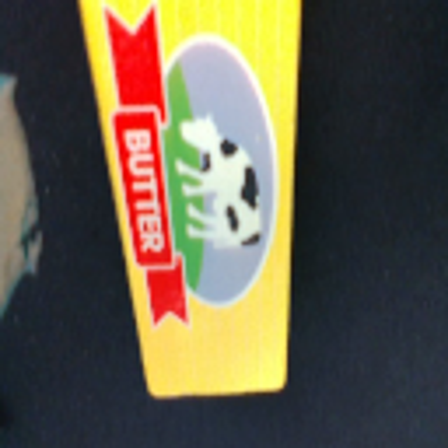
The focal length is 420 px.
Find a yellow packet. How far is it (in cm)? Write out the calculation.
Position in the image: (197, 99)
Edges: (117, 199), (292, 199)
Size in pixels = 292 − 117 = 175 px
Actual size ≈ 3.0 cm
Distance = focal length × actual size / size in pixels = 420 × 3.0 / 175 = 7.2 cm
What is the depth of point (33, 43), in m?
0.074
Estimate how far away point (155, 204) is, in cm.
7.3
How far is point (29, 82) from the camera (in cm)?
7.7
